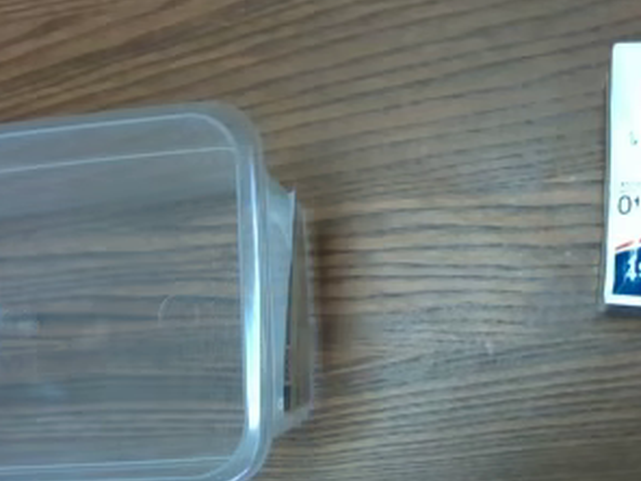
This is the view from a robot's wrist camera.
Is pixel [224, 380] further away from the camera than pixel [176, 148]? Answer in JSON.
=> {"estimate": true}
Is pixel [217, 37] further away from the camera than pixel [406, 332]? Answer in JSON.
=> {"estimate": true}
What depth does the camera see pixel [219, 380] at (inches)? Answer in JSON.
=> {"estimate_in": 13.4}
